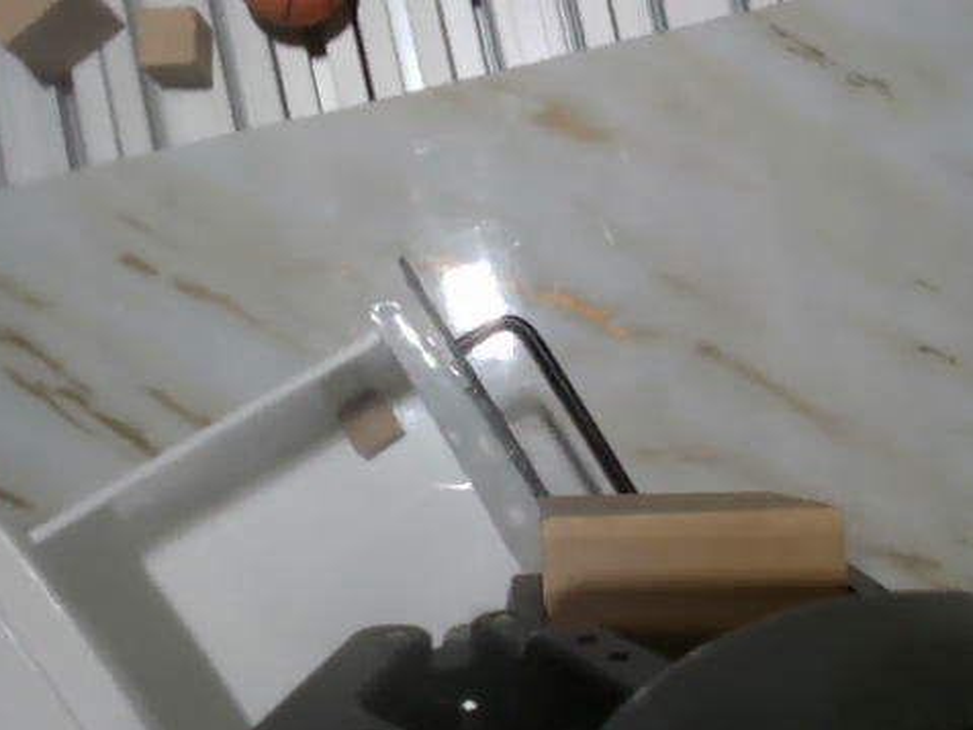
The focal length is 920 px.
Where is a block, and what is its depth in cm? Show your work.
Location: (174, 48)
Edges: (140, 47), (211, 47)
Span in the image = 211 − 140 = 71 px
Real span ≈ 3.5 cm
Distance from the camera = focal length × real span ÷ span in the image = 920 × 3.5 ÷ 71 = 45.4 cm
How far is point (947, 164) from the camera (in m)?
0.491
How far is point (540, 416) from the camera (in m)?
0.482
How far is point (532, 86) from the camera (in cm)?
49.5
